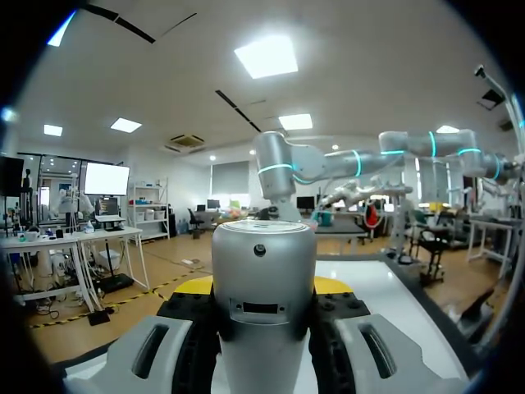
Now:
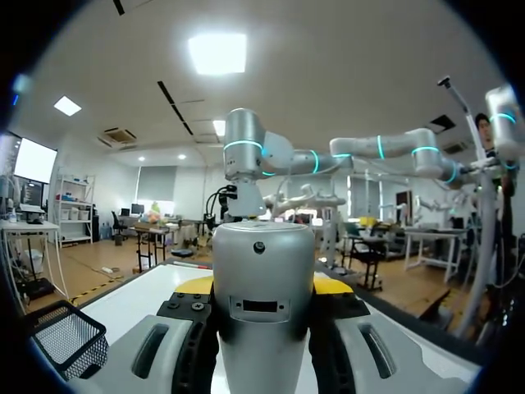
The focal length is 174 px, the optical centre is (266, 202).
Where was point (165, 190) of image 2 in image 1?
[239, 183]
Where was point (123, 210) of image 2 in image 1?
[199, 206]
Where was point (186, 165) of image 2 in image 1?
[258, 159]
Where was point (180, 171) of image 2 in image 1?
[253, 165]
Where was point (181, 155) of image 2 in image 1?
[252, 151]
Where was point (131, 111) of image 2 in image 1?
[195, 119]
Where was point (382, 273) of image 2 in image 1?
[445, 264]
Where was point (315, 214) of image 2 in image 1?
[387, 199]
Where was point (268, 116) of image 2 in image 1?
[330, 107]
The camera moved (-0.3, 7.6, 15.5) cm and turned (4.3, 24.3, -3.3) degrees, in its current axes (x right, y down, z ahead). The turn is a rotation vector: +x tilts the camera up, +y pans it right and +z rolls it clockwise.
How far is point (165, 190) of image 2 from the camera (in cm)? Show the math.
In image 1: (239, 183)
Lens distortion: too large to triangulate
Depth ≈ 474.7 cm
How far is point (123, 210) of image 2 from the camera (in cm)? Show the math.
In image 1: (199, 206)
Lens distortion: too large to triangulate
Depth ≈ 428.5 cm
